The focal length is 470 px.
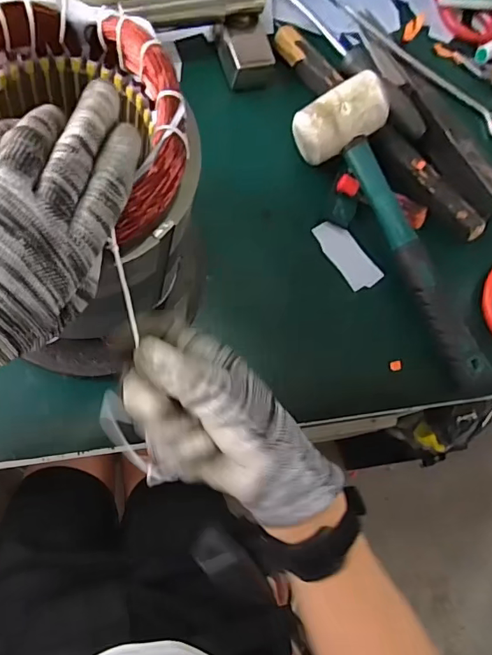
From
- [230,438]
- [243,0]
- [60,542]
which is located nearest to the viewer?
[230,438]

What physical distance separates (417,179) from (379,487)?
906 millimetres

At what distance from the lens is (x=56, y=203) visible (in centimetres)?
21.3

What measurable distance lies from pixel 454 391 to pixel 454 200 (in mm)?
172

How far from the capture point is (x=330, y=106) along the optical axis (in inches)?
18.39

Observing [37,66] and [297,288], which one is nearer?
[37,66]

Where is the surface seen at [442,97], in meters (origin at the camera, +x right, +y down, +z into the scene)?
(0.181, -0.210, 0.569)

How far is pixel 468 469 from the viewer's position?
1.281m

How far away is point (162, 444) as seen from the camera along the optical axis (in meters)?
0.263

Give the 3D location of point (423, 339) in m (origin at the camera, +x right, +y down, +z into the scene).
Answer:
(0.151, 0.021, 0.461)

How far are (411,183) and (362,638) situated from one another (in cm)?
39.8

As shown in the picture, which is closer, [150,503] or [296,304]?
[296,304]

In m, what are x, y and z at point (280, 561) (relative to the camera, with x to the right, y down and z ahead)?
(0.021, 0.153, 0.283)

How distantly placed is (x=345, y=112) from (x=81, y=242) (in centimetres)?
31.5

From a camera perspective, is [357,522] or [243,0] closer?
[357,522]

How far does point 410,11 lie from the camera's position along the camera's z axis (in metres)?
0.591

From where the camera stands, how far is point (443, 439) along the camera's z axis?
2.925 feet

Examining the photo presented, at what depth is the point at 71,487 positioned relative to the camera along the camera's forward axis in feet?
1.558

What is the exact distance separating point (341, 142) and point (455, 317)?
0.602ft

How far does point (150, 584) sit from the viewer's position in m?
0.456

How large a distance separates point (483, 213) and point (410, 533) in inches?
35.18

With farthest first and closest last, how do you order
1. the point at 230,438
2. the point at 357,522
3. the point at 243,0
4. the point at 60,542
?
the point at 243,0
the point at 60,542
the point at 357,522
the point at 230,438

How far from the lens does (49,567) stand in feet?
1.400
